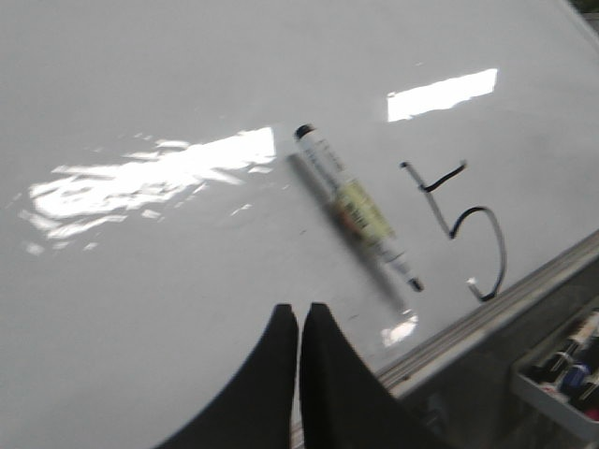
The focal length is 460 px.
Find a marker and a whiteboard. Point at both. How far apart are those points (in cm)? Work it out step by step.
Marker: pixel (360, 215), depth ≈ 28.8 cm
Whiteboard: pixel (163, 219), depth ≈ 26.0 cm
Offset across the image ≈ 11.5 cm
Depth offset = 28.8 − 26.0 = 2.8 cm
Straight-line distance = √(offset across the image² + depth offset²) = √(11.5² + 2.8²) = 11.8 cm
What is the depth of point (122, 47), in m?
0.301
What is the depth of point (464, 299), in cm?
31.7
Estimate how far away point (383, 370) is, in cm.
27.0
